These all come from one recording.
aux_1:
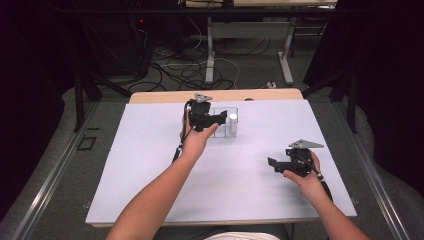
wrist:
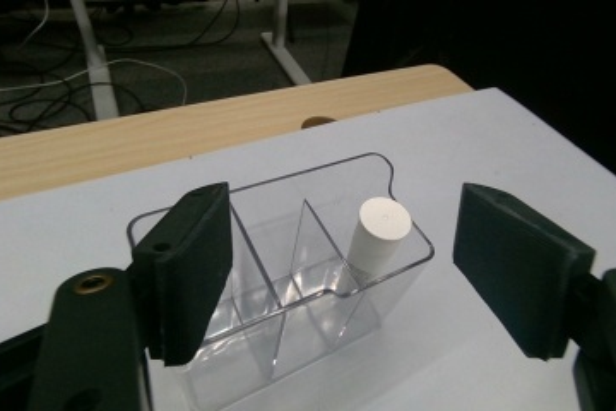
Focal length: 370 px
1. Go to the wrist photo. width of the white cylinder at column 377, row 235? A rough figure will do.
About 2 cm.
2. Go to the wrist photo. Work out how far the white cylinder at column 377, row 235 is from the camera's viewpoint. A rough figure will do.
About 18 cm.
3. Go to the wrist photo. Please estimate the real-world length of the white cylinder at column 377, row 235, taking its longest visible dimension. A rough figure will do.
About 4 cm.
